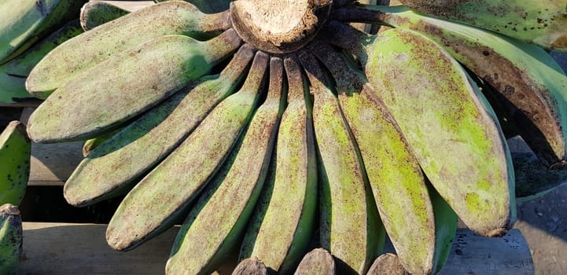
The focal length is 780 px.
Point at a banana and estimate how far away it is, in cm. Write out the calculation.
Pixel: (126, 86)
Endpoints: (28, 131), (236, 34)
Size in pixels = sqrt((236 - 28)**2 + (131 - 34)**2) = 230 px
Actual size ~ 16.5 cm
Distance from the camera = focal length * actual size / size in pixels = 780 * 16.5 / 230 = 56.0 cm
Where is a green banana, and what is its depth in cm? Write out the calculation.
Pixel: (440, 122)
Endpoints: (335, 21), (511, 225)
Size in pixels = sqrt((511 - 335)**2 + (225 - 21)**2) = 269 px
Actual size ~ 17.3 cm
Distance from the camera = focal length * actual size / size in pixels = 780 * 17.3 / 269 = 50.2 cm
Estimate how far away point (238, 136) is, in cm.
56.4
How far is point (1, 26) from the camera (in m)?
0.639
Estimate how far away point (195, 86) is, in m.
0.576
